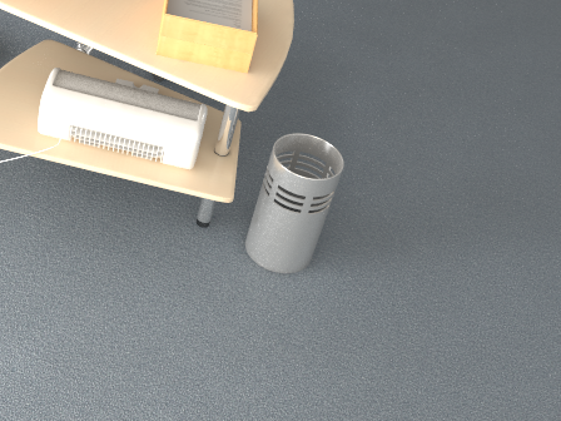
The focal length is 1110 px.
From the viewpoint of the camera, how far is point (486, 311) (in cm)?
340

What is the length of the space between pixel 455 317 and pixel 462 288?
14 cm

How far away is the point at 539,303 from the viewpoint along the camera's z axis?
3481 mm

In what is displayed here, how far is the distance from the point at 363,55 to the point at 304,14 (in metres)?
0.32

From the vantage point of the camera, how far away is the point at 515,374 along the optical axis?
3217mm

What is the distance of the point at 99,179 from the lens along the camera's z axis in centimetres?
343

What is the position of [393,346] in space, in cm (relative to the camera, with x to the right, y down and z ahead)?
(33, 39, 319)

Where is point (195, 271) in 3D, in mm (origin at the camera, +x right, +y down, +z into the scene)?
(-243, 175, 3232)

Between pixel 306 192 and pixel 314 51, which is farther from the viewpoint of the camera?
pixel 314 51

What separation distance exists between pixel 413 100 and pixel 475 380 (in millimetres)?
1384

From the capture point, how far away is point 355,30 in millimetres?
4501

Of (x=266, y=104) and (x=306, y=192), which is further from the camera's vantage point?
(x=266, y=104)

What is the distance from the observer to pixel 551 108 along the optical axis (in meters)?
4.41

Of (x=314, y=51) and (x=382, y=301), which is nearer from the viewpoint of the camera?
(x=382, y=301)

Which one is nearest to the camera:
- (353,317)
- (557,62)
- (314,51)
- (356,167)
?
(353,317)

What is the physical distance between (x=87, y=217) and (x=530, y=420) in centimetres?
140

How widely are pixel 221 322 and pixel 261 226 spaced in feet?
1.05

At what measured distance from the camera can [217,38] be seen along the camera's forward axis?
105 inches

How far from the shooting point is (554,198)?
3941 mm

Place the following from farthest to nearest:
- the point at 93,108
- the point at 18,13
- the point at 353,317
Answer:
1. the point at 353,317
2. the point at 93,108
3. the point at 18,13

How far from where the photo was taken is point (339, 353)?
10.2ft

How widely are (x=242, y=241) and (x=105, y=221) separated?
408 mm

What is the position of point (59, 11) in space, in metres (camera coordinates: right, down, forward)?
(-0.54, -0.48, 2.74)
